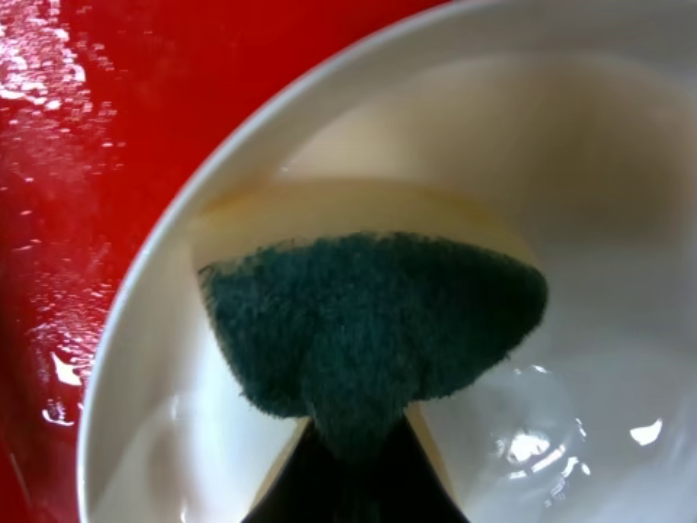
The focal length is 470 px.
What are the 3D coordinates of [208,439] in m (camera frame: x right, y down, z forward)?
(-0.032, 0.040, 0.108)

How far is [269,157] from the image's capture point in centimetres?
9.0

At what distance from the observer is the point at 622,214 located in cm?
10.2

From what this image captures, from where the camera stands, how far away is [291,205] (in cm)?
8.8

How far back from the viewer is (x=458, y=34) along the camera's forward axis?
0.09 m

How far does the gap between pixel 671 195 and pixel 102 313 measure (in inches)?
4.93

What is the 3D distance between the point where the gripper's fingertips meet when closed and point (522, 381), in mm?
43

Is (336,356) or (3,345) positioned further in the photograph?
(3,345)

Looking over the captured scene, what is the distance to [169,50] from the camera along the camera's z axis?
0.09m

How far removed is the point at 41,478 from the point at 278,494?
0.267 feet

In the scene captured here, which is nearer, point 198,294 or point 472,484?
point 198,294

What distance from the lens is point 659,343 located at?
11.1 cm

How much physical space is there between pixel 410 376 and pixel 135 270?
0.06 metres

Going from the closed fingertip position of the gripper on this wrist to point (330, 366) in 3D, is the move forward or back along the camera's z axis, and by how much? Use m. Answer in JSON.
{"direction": "back", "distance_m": 0.018}

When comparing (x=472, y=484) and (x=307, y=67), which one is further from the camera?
(x=472, y=484)

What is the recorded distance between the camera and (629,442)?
12.0cm

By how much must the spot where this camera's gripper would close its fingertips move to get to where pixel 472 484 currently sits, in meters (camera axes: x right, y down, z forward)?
(0.030, 0.023, 0.023)

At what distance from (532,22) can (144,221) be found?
8.3 centimetres

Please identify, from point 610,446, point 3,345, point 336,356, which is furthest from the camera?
point 610,446

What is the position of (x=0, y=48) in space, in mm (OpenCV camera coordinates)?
(-59, -36, 81)

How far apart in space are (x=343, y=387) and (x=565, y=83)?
2.86 inches

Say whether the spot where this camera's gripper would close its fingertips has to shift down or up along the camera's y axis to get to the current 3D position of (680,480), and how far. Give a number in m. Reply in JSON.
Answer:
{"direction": "down", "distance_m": 0.027}

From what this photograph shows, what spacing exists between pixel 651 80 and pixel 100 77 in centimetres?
10.5

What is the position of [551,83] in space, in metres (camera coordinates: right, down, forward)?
(0.040, -0.035, 0.092)

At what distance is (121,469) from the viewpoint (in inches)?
4.13

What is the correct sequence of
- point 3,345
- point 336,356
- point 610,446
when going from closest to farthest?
point 336,356, point 3,345, point 610,446

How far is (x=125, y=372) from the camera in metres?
0.10
